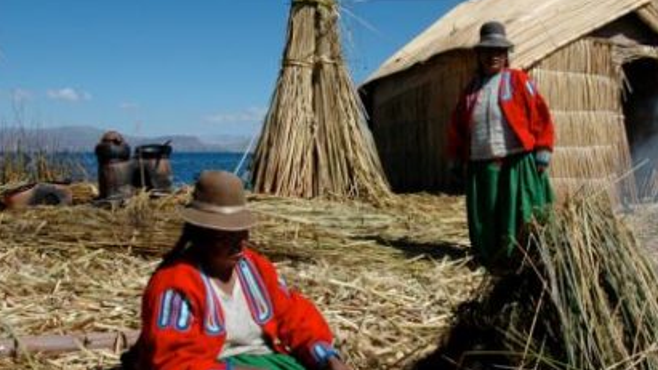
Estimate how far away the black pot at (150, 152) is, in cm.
694.7
